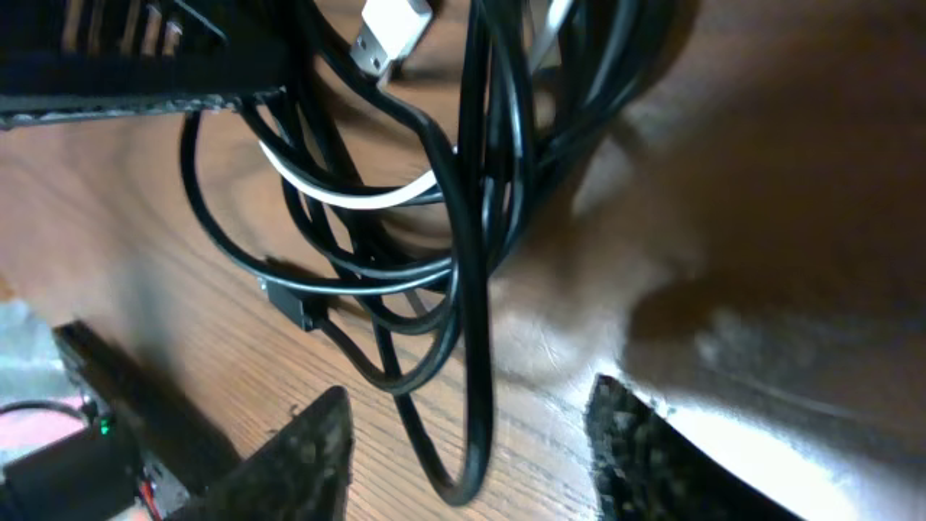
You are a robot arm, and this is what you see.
Which way, up or down in its own camera frame, should the end effector shift to point directly at the white USB plug at pixel (384, 42)?
A: up
B: down

A

Is the white USB plug at pixel (384, 42) on the gripper's right or left side?
A: right
B: left

B

